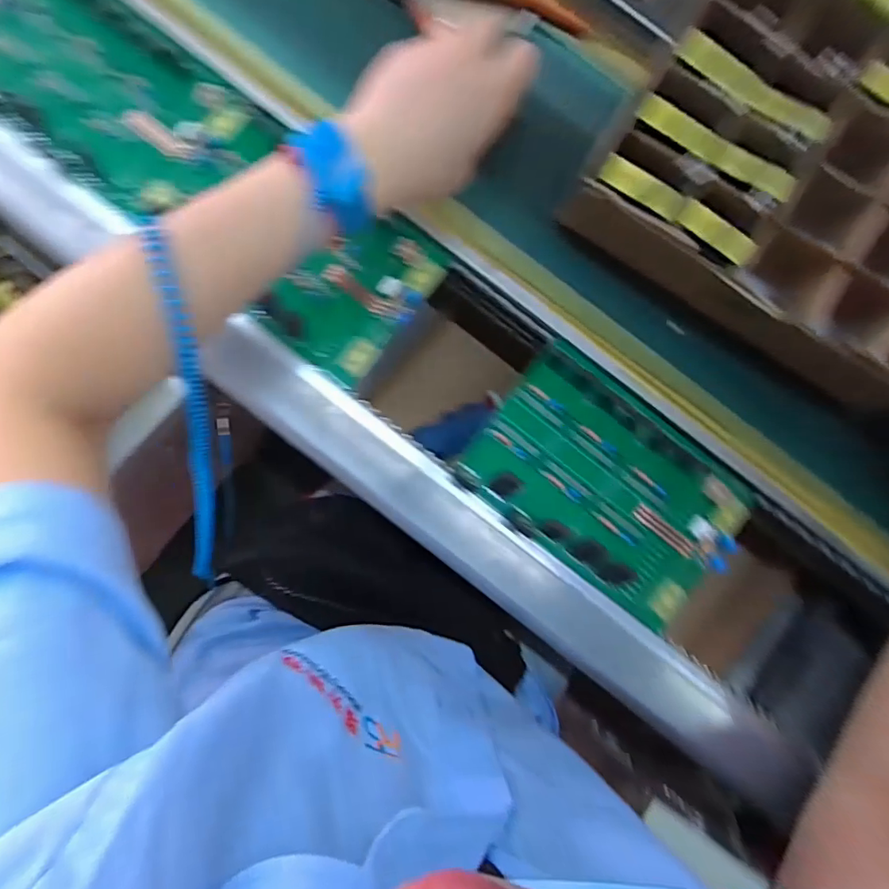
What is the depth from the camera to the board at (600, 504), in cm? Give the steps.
Edge pixels: (503, 396), (722, 568)
Physical size parallel to the image plane ~ 19.2 cm
Size in pixels = sqrt((722 - 503)**2 + (568 - 396)**2) = 278 px
Focal length ~ 520 px
Depth = focal length * physical size / size in pixels = 520 * 19.2 / 278 = 35.9 cm
